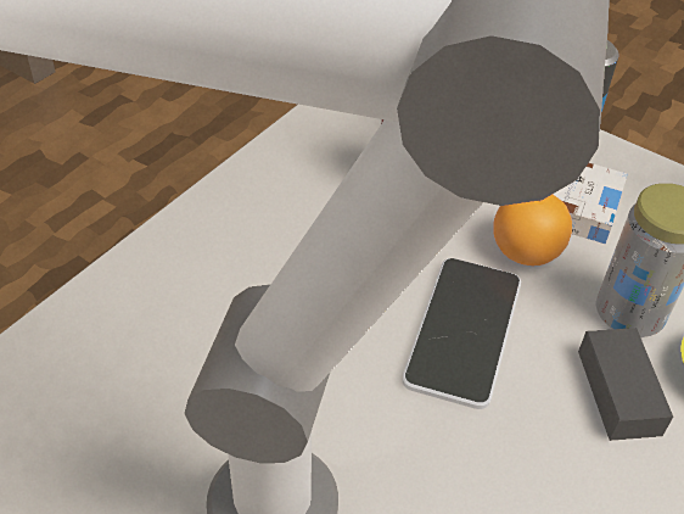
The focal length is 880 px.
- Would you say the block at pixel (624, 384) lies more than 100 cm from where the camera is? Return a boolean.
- False
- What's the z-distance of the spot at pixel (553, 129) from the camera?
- 29.8 cm
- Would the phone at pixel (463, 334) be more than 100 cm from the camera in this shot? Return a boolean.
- False
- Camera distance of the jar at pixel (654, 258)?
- 69.5 cm
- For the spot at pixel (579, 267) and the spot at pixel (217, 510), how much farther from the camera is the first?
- 22.3 cm
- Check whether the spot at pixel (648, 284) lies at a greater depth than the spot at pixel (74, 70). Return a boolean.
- False
